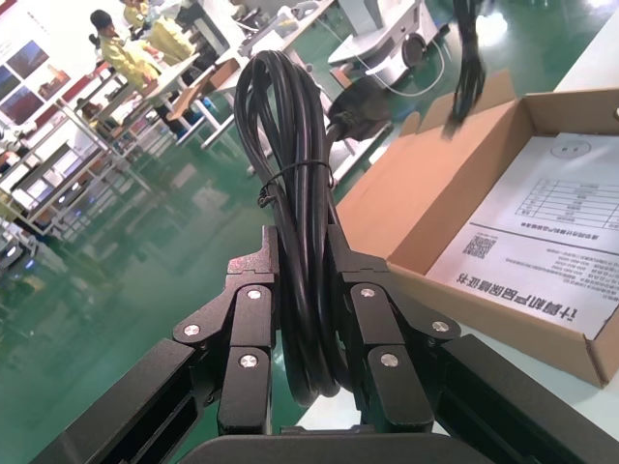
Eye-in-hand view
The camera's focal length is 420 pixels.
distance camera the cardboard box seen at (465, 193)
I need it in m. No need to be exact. 0.42 m
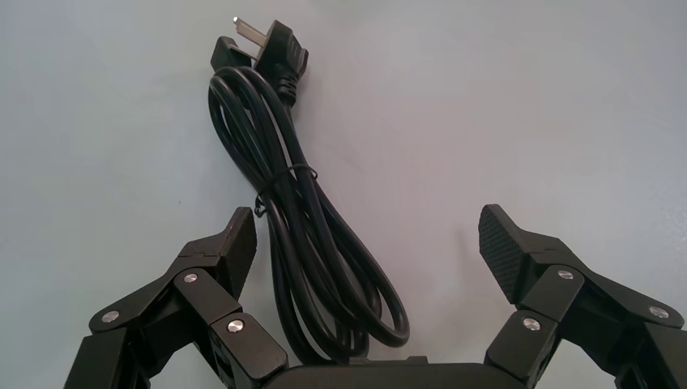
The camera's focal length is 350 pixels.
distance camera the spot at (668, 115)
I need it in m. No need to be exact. 0.23 m
